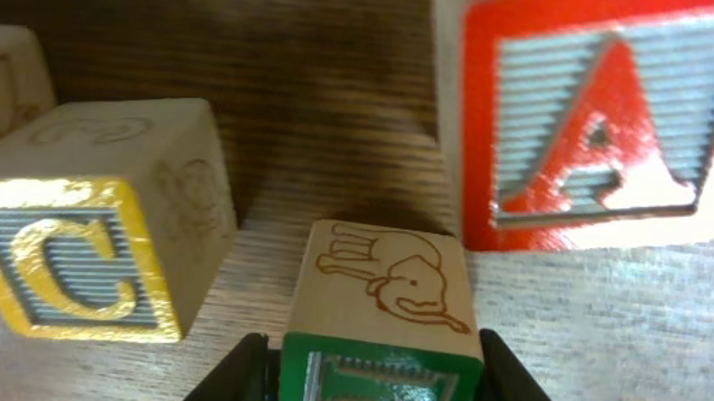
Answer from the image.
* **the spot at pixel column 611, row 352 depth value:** 108 millimetres
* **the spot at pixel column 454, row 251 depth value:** 90 millimetres
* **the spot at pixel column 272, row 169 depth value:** 88 millimetres
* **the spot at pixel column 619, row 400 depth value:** 117 millimetres
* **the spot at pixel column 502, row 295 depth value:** 101 millimetres
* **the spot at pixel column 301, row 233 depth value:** 96 millimetres
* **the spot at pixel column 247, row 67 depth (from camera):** 78 millimetres
